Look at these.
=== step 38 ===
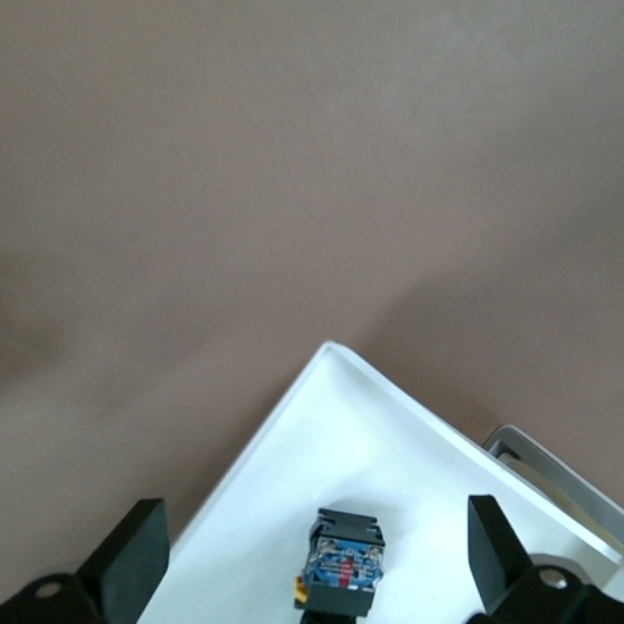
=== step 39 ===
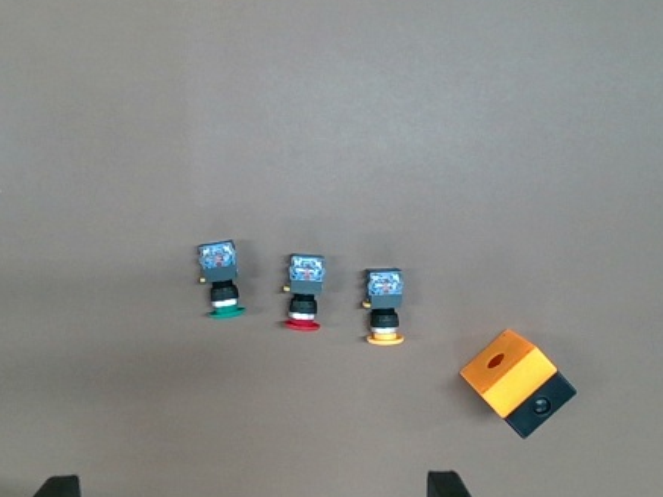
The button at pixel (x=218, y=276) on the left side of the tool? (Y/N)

Y.

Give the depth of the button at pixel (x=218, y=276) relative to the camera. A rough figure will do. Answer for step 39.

23 in.

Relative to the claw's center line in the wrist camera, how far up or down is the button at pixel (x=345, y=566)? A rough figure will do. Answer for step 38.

Down by 3 in.

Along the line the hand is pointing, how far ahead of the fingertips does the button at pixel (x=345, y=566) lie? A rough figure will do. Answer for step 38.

3 in.

